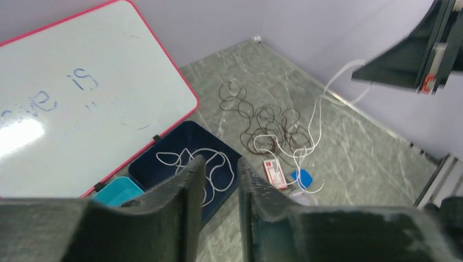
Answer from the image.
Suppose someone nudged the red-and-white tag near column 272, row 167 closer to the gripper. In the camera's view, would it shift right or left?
Left.
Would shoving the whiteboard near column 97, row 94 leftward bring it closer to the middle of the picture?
No.
